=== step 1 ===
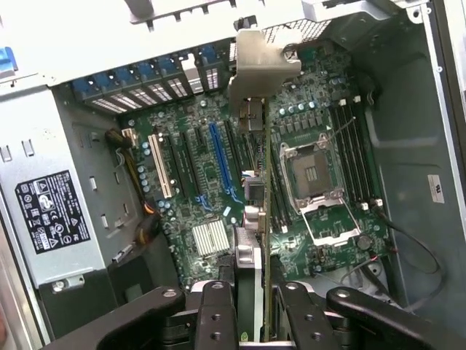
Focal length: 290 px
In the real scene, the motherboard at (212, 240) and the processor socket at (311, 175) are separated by 16.5cm, point to point.
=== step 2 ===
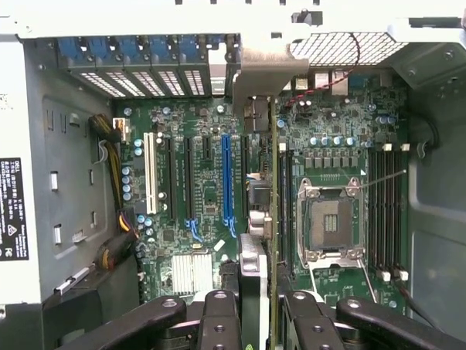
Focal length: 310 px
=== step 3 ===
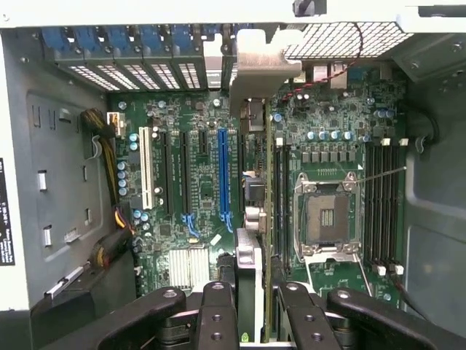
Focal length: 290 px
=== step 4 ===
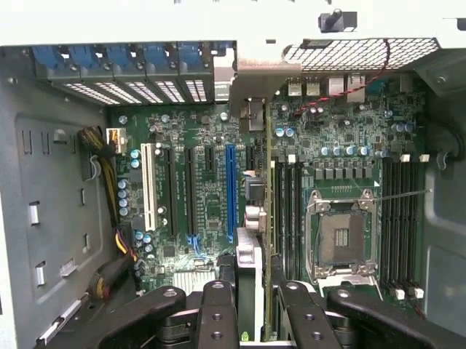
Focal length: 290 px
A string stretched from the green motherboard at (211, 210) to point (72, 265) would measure 13.2cm.
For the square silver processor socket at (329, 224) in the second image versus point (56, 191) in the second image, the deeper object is the square silver processor socket at (329, 224) in the second image.
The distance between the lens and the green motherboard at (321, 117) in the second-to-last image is 31.6cm.
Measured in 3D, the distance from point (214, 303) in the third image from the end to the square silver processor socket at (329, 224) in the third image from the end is 26.8cm.
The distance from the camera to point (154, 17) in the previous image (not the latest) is 15.7cm.
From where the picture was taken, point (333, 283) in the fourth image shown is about 29.7cm away.
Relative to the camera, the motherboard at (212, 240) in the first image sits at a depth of 39.6cm.
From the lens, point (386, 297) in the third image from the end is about 34.8cm away.
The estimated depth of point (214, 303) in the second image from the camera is 10.0cm.
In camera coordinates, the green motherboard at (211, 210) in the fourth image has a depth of 29.6cm.
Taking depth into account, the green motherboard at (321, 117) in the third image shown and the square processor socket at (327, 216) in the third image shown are 11.1cm apart.
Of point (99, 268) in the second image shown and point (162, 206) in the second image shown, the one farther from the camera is point (162, 206) in the second image shown.
